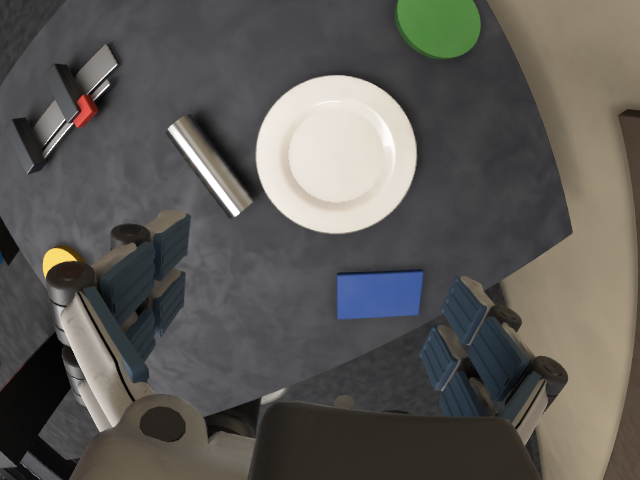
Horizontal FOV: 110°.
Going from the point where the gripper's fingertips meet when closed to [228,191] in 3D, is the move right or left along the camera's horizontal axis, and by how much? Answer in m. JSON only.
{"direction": "left", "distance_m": 0.086}

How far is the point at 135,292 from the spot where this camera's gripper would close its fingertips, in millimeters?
79

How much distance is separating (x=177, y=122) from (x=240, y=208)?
10.5 centimetres

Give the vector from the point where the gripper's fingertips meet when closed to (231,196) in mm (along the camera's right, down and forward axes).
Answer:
(-83, -66, 163)

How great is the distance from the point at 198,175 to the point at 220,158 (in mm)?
27

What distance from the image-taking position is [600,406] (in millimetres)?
569

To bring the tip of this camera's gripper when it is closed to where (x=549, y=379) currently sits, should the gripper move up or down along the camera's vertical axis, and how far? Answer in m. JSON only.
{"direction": "down", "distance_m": 0.019}

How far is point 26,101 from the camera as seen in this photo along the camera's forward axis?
0.290 m

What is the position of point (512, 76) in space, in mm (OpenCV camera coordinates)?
(211, -179, 293)

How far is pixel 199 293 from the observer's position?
0.385m

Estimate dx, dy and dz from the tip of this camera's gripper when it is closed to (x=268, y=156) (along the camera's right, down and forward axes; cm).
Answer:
(-4.9, -10.6, 16.9)

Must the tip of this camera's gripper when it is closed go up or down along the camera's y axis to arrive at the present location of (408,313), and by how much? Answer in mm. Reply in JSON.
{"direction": "down", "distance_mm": 65}

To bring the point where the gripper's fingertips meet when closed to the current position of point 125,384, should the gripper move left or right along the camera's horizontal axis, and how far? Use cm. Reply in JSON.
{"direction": "left", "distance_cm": 3.7}

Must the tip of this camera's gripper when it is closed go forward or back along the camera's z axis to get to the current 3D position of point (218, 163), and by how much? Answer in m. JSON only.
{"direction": "forward", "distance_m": 0.157}

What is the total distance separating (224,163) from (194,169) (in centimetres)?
3.0

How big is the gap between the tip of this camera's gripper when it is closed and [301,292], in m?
0.240

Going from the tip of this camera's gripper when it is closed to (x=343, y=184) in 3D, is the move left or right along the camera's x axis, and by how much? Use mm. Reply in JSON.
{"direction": "right", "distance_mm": 25}

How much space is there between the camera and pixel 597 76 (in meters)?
0.251

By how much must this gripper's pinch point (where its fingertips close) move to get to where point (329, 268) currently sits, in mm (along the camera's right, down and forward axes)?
(12, 8, 225)

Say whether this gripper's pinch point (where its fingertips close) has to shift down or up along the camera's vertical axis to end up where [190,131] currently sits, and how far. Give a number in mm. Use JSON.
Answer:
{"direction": "up", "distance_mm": 127}
